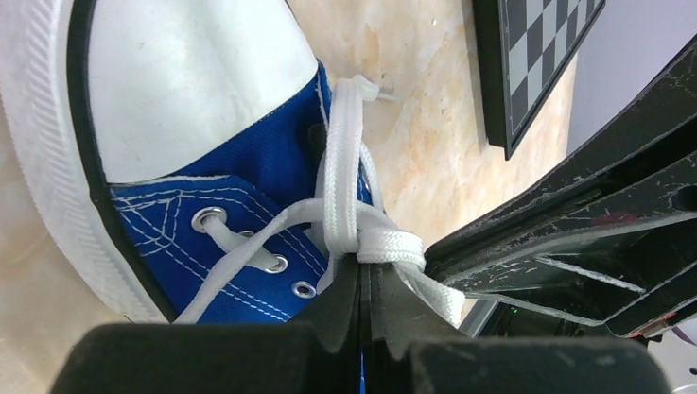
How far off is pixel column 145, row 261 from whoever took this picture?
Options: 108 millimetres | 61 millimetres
108 millimetres
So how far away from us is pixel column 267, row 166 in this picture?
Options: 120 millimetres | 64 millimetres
120 millimetres
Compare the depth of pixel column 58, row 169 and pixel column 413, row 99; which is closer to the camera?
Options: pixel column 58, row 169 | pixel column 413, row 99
pixel column 58, row 169
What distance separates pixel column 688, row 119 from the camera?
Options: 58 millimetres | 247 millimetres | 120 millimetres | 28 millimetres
120 millimetres
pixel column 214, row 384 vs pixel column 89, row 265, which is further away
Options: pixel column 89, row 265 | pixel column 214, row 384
pixel column 89, row 265
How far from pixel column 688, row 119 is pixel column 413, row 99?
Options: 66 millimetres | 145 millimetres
145 millimetres
